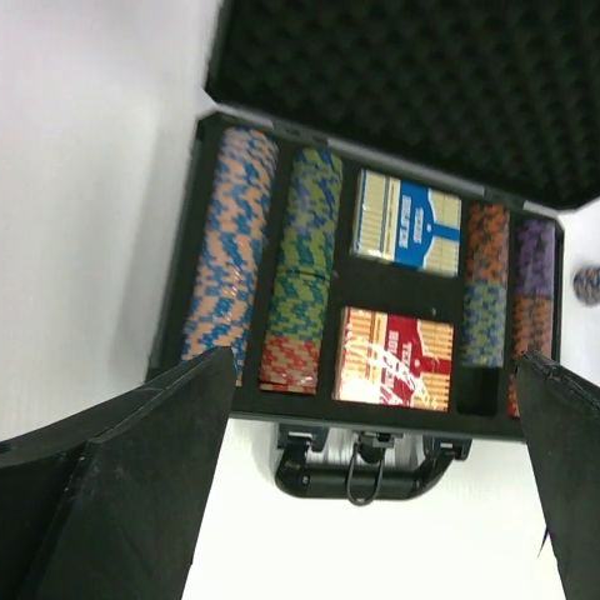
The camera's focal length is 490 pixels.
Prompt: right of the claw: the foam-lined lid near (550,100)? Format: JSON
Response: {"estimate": true}

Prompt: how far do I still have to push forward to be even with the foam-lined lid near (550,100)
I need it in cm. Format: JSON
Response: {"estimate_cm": 25.2}

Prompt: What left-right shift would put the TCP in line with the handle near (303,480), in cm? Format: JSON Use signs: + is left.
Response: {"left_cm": 5.0}

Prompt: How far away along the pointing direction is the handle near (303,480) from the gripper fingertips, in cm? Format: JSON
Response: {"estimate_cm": 4.7}

